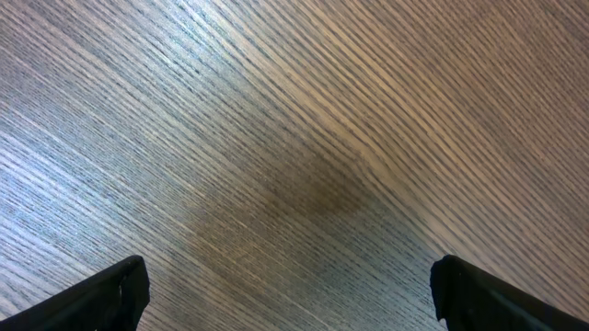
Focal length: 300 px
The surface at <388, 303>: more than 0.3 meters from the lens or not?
No.

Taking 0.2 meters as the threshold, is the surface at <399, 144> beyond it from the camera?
No.

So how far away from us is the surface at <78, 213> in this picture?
0.115 meters from the camera.

